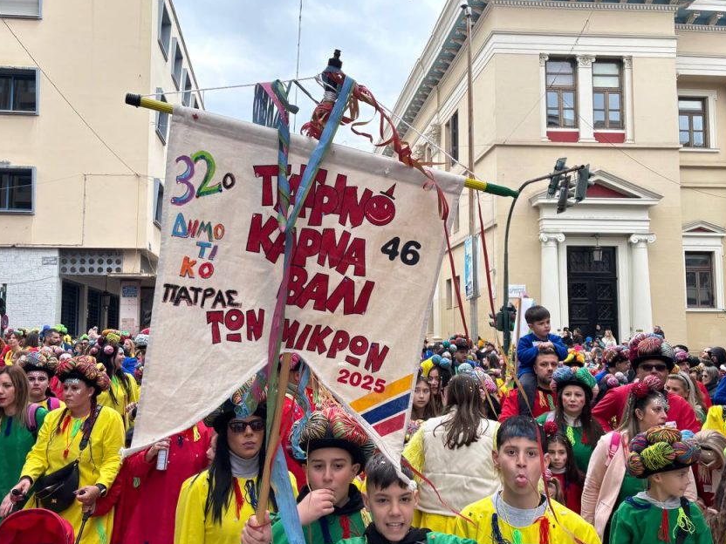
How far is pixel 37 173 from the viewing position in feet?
82.3

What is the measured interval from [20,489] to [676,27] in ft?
107

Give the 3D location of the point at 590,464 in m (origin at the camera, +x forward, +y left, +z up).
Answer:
(4.94, -1.46, -1.24)

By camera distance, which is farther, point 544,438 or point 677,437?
point 544,438

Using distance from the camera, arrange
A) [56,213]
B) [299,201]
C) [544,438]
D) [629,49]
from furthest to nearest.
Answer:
[629,49] → [56,213] → [544,438] → [299,201]

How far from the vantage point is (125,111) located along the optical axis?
84.2 feet

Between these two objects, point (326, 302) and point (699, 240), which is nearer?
point (326, 302)

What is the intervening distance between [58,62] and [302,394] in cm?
2569

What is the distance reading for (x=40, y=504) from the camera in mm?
5016

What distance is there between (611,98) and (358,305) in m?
29.9

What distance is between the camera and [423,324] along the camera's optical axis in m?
2.86

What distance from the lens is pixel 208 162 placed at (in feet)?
8.96

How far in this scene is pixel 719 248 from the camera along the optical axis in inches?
1255

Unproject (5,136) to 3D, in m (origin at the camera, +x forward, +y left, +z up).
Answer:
(25.05, 11.67, 4.43)

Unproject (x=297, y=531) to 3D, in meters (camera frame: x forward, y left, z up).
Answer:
(2.54, 0.22, -0.86)

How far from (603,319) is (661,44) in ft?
35.8

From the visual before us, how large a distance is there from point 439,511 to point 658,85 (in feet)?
95.4

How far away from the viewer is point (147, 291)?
34425 millimetres

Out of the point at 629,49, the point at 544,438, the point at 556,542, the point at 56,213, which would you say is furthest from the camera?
the point at 629,49

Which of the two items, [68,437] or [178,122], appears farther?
[68,437]

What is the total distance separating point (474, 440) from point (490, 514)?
0.95 m

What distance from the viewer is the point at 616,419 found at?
6.03 meters

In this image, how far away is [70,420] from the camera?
5359 millimetres
